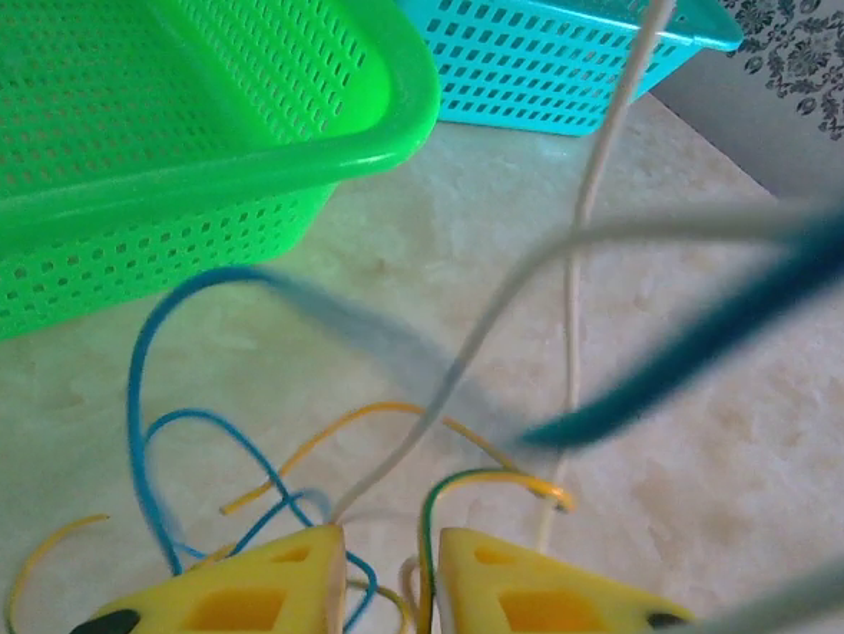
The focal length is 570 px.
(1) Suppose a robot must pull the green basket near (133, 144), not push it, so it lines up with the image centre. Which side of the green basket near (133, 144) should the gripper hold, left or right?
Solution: right
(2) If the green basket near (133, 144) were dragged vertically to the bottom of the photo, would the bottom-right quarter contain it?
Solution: no
